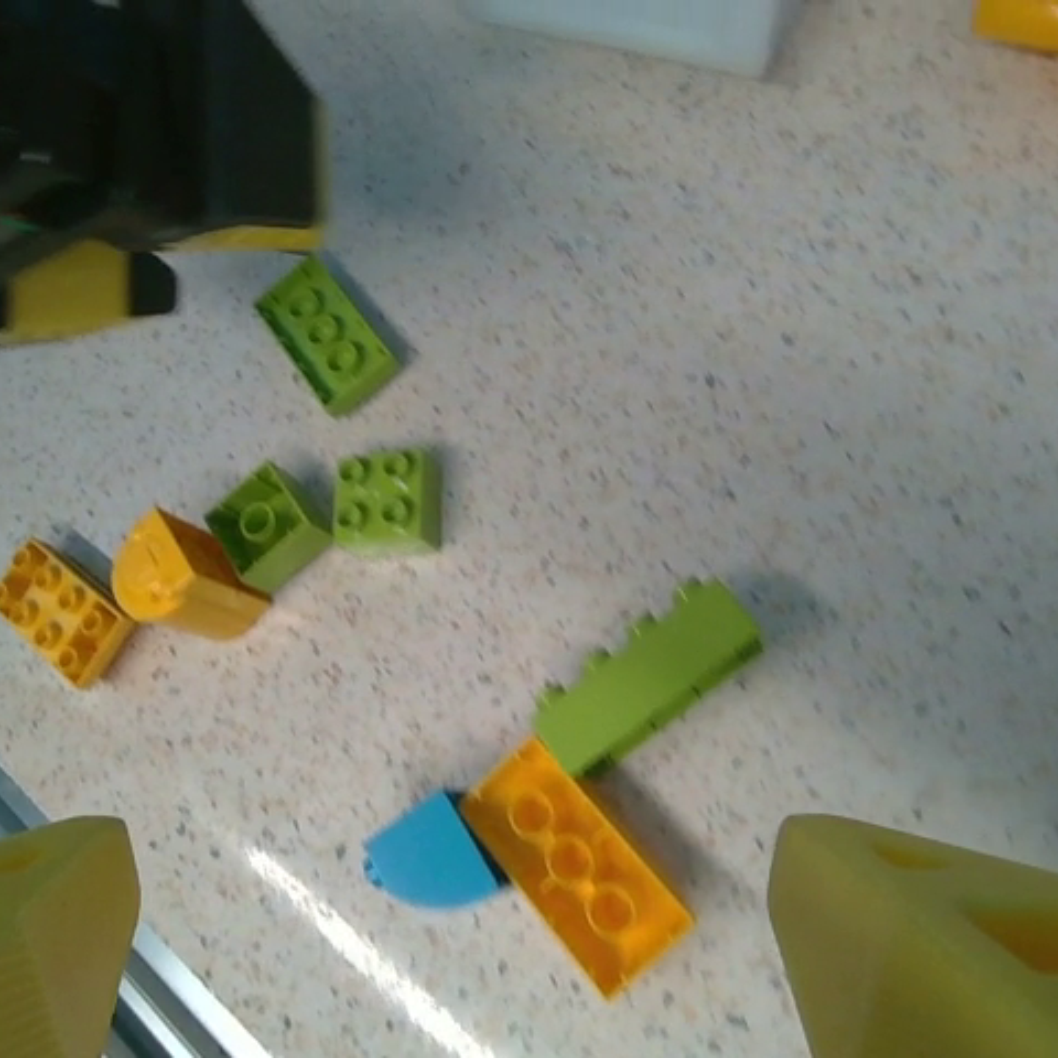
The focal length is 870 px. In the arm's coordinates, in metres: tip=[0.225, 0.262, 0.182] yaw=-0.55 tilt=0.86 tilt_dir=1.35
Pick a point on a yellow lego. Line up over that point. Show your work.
Yellow lego: pixel (538, 825)
Where the gripper would land: (653, 845)
Offset right in the image ≈ -0.030 m
Offset up in the image ≈ 0.005 m
Image right, in the arm's axes = (cos(yaw), sin(yaw)) = (cos(-0.55), sin(-0.55)) = (0.853, -0.523)
Image up, in the arm's axes = (-sin(yaw), cos(yaw)) = (0.523, 0.853)
Move = offset right × image right + offset up × image up = -0.030 × (0.853, -0.523) + 0.005 × (0.523, 0.853) = (-0.023, 0.020) m
Goal = tip + move = (0.225, 0.262) + (-0.023, 0.020) = (0.202, 0.282) m
Distance to move = √((-0.023)² + 0.020²) = 0.030 m
Lined up before moving (within 0.02 m)? 0.030 ≥ 0.02, so no
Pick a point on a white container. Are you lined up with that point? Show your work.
White container: pixel (715, 42)
Where the gripper would land: (653, 845)
Offset right in the image ≈ 0.044 m
Offset up in the image ≈ 0.240 m
Image right, in the arm's axes = (cos(yaw), sin(yaw)) = (cos(-0.55), sin(-0.55)) = (0.853, -0.523)
Image up, in the arm's axes = (-sin(yaw), cos(yaw)) = (0.523, 0.853)
Move = offset right × image right + offset up × image up = 0.044 × (0.853, -0.523) + 0.240 × (0.523, 0.853) = (0.163, 0.182) m
Goal = tip + move = (0.225, 0.262) + (0.163, 0.182) = (0.388, 0.444) m
Distance to move = √(0.163² + 0.182²) = 0.244 m
Lined up (within 0.02 m)? 0.244 ≥ 0.02, so no
